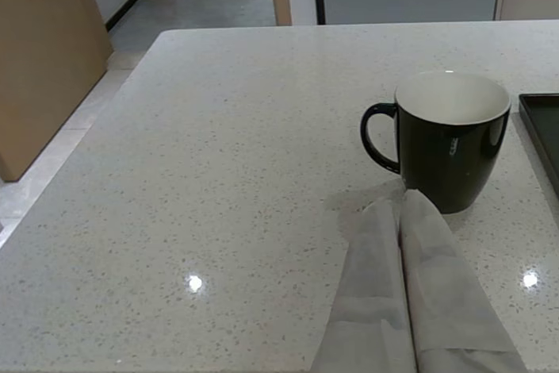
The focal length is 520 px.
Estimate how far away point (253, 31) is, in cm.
77.9
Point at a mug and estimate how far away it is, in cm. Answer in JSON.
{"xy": [450, 139], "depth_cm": 38.2}
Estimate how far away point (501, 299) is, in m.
0.377
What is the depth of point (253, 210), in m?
0.461
